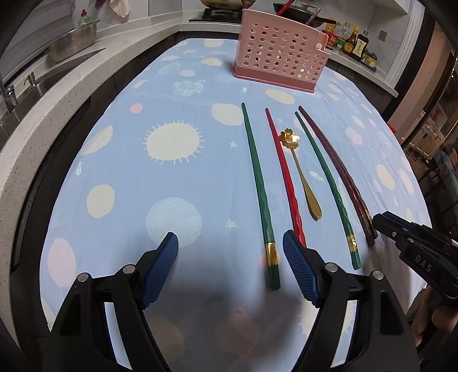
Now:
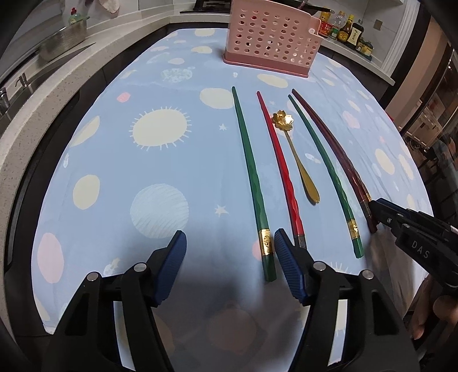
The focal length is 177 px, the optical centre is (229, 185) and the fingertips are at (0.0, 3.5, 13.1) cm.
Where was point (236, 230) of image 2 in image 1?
[245, 243]
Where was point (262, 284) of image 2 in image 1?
[265, 293]
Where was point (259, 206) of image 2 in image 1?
[266, 221]
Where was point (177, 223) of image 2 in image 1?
[190, 235]
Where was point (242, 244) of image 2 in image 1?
[250, 256]
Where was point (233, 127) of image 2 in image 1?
[243, 145]
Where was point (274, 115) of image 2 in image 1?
[282, 133]
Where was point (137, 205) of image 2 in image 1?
[153, 217]
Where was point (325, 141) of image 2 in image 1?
[328, 158]
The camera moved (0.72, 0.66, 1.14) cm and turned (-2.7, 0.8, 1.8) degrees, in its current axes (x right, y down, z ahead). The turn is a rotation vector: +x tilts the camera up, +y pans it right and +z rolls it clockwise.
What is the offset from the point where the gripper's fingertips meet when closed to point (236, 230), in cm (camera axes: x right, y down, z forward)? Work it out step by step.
In image 1: (245, 243)
Lens distortion: small
With the camera's turn undone = (245, 243) rotated by (2.7, -0.8, -1.8) degrees = (244, 233)
Shift in x = 244 - 236 = 8 px, too small to triangulate
Depth by eye ≈ 12.9 cm
Right of the camera = (x - centre x) × depth / focal length = (236 - 229) × 12.9 / 177 = 0.5 cm
Down from the camera = (y - centre y) × depth / focal length = (230 - 185) × 12.9 / 177 = 3.3 cm
From the fingertips = (right, down, depth) - fingertips = (0.5, 3.3, 12.9) - (0.0, 3.5, 13.1) = (0.5, -0.2, -0.2) cm
Between the fingers? yes
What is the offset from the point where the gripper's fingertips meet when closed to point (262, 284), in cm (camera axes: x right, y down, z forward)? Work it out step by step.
In image 1: (265, 293)
Lens distortion: too large to triangulate
Depth by eye ≈ 11.1 cm
Right of the camera ≈ 2.3 cm
Down from the camera ≈ 7.1 cm
From the fingertips = (right, down, depth) - fingertips = (2.3, 7.1, 11.1) - (0.0, 3.5, 13.1) = (2.3, 3.6, -2.0) cm
Between the fingers? no
